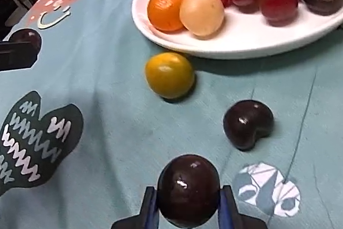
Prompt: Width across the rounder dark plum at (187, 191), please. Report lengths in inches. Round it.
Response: 1 inch.

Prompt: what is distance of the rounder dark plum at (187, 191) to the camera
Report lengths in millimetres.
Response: 109 millimetres.

